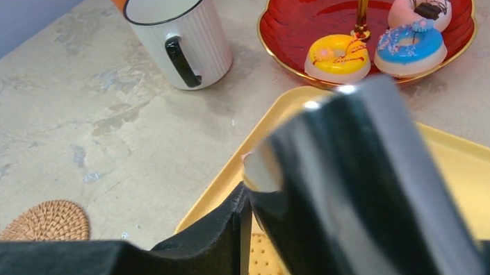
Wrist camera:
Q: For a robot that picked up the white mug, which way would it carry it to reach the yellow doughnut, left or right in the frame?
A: Right.
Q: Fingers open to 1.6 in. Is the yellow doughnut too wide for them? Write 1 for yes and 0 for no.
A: 1
